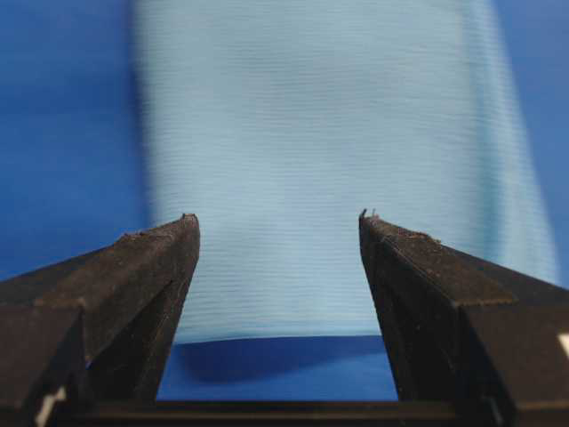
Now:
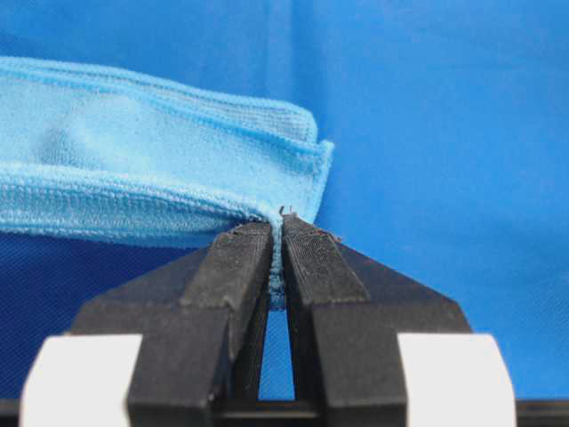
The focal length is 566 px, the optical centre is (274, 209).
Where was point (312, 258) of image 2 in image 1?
on the gripper
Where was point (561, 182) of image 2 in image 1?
out of view
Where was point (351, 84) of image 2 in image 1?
out of view
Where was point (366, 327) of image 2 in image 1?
on the gripper
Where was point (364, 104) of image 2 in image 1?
out of view
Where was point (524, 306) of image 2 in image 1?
out of view
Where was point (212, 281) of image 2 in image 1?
on the gripper
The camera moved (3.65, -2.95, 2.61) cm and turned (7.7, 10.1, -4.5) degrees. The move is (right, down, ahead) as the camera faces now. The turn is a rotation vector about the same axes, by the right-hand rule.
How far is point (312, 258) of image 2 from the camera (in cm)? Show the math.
In image 1: it moves with the camera, so can't triangulate
Depth by eye: about 10.8 cm
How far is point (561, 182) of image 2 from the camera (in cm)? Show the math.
In image 1: out of view, so can't triangulate
Depth by eye: about 23.5 cm
